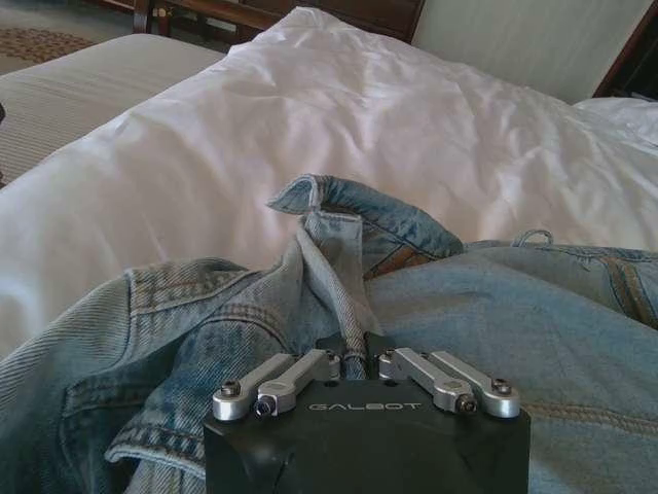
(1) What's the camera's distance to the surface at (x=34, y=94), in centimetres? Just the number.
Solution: 79.4
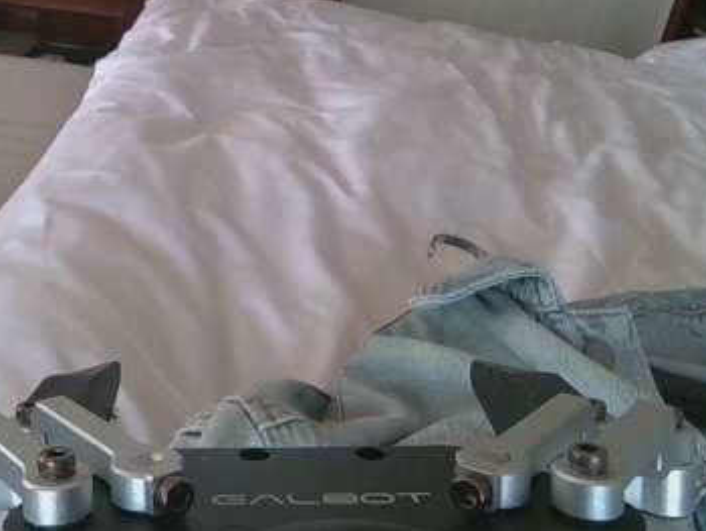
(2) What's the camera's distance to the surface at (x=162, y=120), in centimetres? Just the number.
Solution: 74.8
